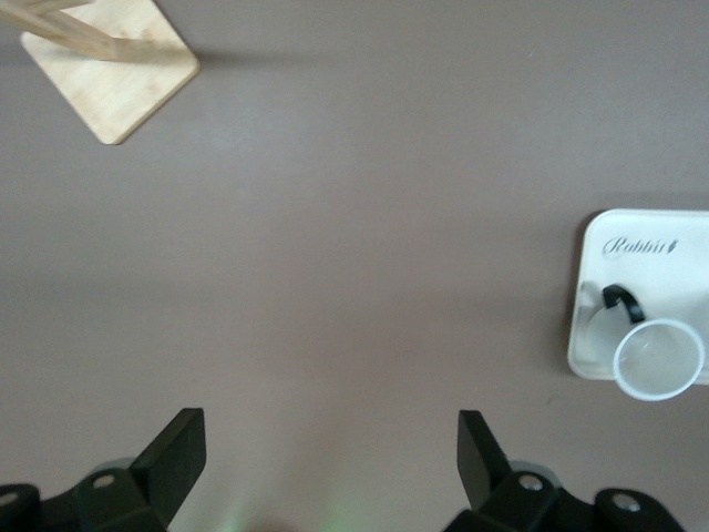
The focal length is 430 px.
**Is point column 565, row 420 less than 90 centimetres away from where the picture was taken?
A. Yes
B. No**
A. Yes

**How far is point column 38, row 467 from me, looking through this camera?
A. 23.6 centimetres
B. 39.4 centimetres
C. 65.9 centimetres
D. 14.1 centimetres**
C. 65.9 centimetres

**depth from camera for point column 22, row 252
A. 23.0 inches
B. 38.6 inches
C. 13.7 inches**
A. 23.0 inches

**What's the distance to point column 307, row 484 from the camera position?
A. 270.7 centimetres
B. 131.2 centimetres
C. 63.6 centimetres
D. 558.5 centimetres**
C. 63.6 centimetres

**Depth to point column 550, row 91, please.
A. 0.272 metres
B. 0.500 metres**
B. 0.500 metres

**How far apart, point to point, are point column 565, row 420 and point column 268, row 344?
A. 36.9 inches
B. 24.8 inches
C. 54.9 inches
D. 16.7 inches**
D. 16.7 inches

